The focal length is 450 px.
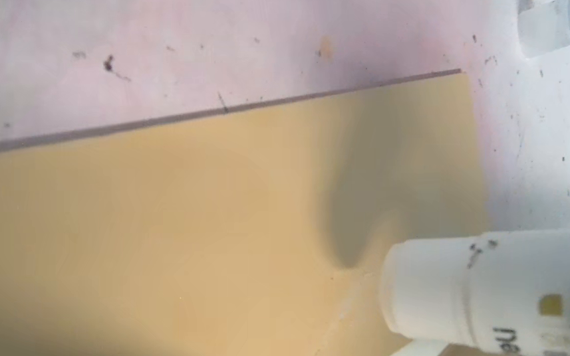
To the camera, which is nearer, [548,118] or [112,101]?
[112,101]

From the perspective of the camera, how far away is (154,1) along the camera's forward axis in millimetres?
104

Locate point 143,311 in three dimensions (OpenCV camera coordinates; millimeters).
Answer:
(-30, 27, 91)

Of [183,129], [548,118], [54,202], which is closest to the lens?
[54,202]

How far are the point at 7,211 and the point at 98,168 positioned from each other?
18 mm

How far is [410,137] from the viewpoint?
0.178m

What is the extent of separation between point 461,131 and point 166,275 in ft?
0.536

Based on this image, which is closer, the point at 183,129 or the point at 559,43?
the point at 183,129

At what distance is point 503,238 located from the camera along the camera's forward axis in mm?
99

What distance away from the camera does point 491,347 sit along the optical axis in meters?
0.095

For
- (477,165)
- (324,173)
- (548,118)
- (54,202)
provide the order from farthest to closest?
1. (548,118)
2. (477,165)
3. (324,173)
4. (54,202)

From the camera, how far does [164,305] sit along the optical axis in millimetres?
95

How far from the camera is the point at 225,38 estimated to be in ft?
0.385

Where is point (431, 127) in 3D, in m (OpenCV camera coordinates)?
(0.061, -0.018, 0.193)

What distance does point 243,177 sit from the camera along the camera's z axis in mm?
115

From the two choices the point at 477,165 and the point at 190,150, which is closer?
the point at 190,150

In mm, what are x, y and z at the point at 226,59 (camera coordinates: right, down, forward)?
(-15, -27, 116)

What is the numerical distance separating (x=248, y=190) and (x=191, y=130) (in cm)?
2.1

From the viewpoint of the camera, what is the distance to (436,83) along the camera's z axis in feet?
0.653

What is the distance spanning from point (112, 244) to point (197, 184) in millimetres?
24

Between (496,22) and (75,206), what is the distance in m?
0.247

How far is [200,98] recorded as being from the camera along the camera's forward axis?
0.109m

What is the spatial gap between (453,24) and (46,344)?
0.206 metres
